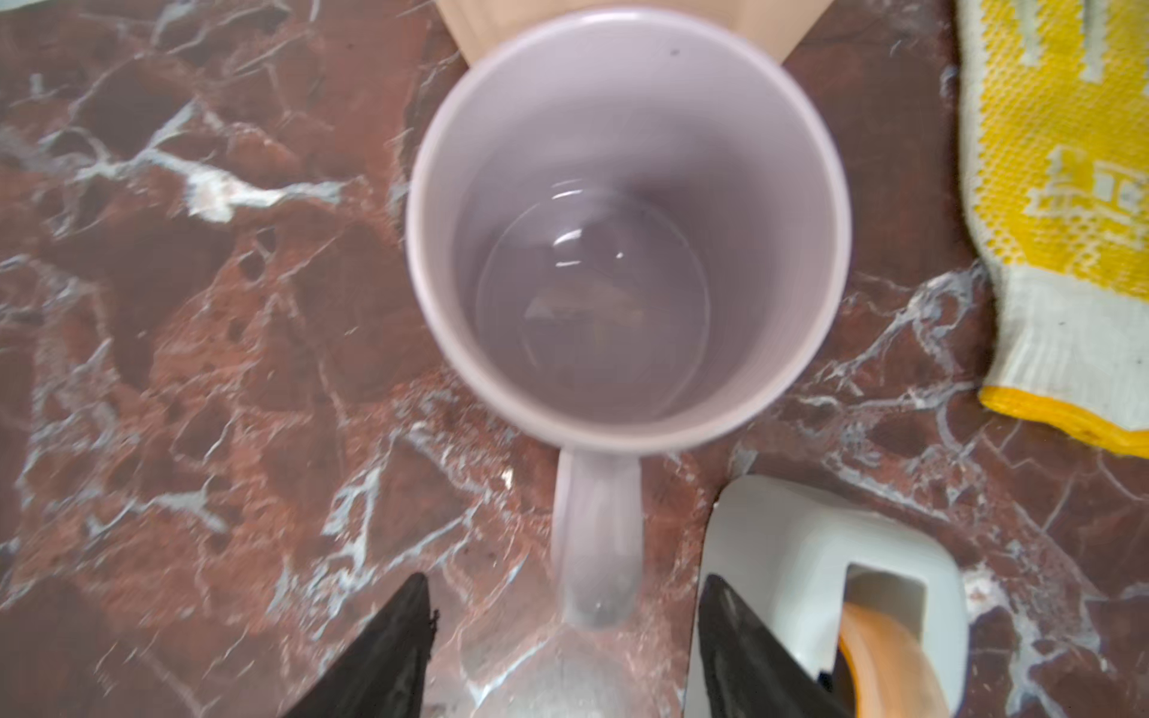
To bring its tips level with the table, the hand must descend 0.064 meters.
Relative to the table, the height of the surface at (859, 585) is 0.039 meters.
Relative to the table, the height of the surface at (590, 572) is 0.076 meters.
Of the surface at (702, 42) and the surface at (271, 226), the surface at (702, 42) is higher.
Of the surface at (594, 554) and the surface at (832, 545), the surface at (832, 545) is lower.
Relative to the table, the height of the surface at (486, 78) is 0.084 meters.
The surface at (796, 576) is 0.048 meters above the table.
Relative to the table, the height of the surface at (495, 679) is 0.000 meters.
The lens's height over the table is 0.165 meters.
